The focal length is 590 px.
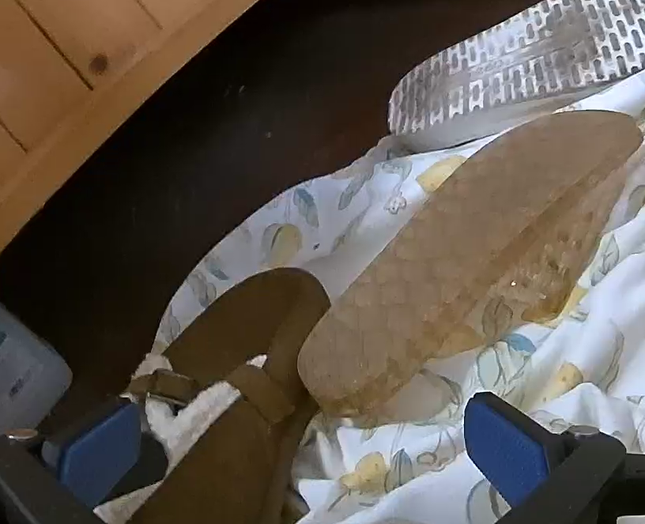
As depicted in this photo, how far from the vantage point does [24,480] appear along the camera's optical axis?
0.245 feet

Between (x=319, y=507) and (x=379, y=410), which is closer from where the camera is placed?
(x=319, y=507)

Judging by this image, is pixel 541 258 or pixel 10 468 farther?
pixel 541 258

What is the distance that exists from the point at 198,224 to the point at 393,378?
1.358 feet

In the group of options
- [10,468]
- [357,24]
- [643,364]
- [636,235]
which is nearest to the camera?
[10,468]

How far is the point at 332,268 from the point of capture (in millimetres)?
410

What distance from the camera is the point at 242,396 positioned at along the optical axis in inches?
11.64

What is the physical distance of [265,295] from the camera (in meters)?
0.377

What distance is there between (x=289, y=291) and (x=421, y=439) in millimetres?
149

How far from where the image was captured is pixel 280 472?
0.904 ft

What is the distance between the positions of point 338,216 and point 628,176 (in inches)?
8.51

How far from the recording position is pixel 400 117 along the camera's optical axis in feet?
1.521

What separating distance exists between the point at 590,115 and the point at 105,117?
33.9 centimetres

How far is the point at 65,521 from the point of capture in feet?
0.214

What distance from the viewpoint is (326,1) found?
3.391 ft

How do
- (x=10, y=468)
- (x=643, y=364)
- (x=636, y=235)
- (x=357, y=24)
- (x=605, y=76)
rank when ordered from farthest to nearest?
1. (x=357, y=24)
2. (x=605, y=76)
3. (x=636, y=235)
4. (x=643, y=364)
5. (x=10, y=468)

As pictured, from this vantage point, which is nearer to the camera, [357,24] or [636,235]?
[636,235]

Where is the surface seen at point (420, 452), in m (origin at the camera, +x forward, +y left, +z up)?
(0.253, -0.044, -0.085)

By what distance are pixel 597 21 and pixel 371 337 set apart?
0.923 ft

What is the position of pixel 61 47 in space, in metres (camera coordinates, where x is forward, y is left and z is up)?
(0.393, 0.195, 0.163)

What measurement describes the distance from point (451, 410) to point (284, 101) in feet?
1.913

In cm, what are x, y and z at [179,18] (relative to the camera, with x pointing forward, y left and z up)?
(45.5, 11.8, 20.4)

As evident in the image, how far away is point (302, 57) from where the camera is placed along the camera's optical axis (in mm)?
871
